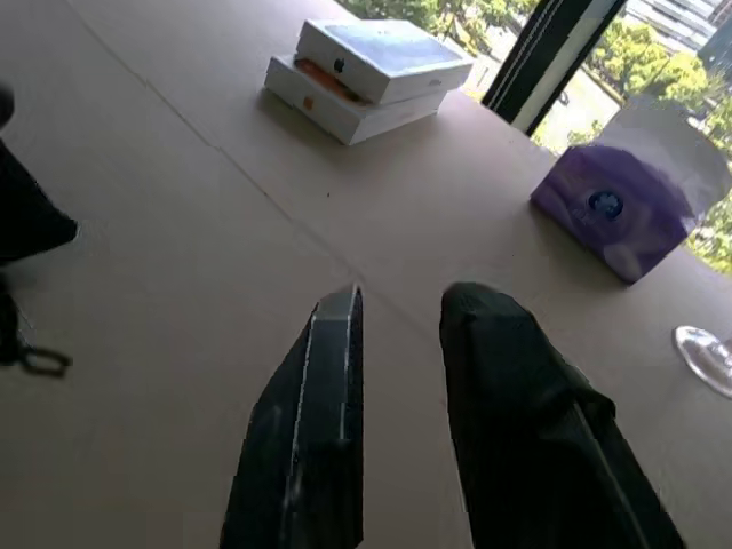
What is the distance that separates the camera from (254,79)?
1.364 feet

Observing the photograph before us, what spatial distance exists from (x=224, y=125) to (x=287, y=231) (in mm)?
120

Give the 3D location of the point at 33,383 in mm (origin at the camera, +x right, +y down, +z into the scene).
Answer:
(-117, 40, 162)

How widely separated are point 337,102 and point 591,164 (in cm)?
22.4

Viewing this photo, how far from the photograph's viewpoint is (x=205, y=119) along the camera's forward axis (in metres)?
0.338

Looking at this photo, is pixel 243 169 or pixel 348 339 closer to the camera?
pixel 348 339

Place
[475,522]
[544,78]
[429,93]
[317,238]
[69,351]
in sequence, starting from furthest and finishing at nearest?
[544,78], [429,93], [317,238], [69,351], [475,522]

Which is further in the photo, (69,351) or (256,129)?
(256,129)

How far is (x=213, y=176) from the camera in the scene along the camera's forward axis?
0.293 meters

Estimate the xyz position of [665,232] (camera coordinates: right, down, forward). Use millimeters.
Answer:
(248, -33, 364)

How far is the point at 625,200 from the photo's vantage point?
377 mm

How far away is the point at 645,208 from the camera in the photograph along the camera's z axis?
14.52 inches

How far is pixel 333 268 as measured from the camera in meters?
0.272

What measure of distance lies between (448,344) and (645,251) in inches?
14.53

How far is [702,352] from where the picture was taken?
357 millimetres

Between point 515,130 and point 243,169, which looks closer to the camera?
point 243,169

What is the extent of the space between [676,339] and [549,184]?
0.166m

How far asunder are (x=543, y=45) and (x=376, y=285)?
800 mm

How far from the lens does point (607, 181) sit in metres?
0.383

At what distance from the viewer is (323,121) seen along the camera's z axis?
389mm

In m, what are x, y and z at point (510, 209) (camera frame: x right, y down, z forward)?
(0.142, -0.060, 0.425)

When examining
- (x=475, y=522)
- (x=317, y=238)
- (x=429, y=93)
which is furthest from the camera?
(x=429, y=93)

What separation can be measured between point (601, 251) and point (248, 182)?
1.003ft
